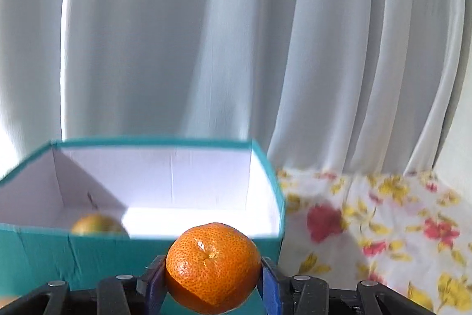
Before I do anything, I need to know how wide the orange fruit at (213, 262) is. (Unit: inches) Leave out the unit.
1.5

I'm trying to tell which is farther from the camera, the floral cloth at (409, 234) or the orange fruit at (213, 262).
floral cloth

